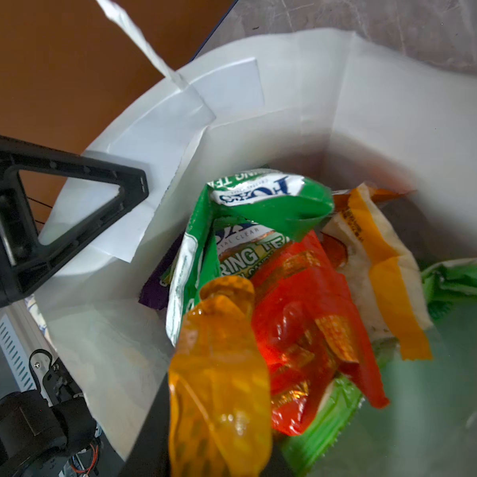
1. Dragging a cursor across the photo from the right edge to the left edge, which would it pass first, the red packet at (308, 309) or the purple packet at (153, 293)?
the red packet
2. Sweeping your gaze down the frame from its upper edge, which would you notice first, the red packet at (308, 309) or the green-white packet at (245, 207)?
the green-white packet
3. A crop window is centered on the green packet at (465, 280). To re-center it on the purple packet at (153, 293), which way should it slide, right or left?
left
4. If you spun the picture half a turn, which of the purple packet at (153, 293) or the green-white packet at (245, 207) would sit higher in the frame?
the purple packet
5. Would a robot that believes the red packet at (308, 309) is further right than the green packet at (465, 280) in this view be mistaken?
yes
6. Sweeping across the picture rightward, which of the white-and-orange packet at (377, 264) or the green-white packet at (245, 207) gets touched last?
the white-and-orange packet
